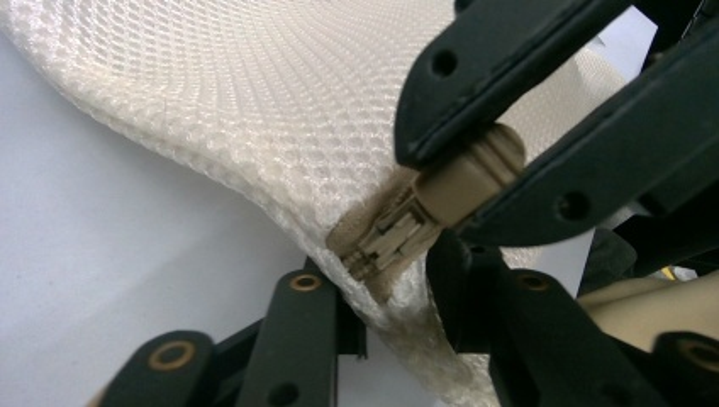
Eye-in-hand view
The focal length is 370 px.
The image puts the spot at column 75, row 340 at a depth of 74 mm.
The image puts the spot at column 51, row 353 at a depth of 71 mm.
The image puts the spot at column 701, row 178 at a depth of 45 mm.
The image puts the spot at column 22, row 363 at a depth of 69 mm.
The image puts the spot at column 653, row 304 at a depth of 197 mm.
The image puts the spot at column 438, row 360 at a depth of 74 mm.
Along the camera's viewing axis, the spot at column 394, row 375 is 97 mm out.
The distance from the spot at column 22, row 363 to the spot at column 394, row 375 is 79 mm.
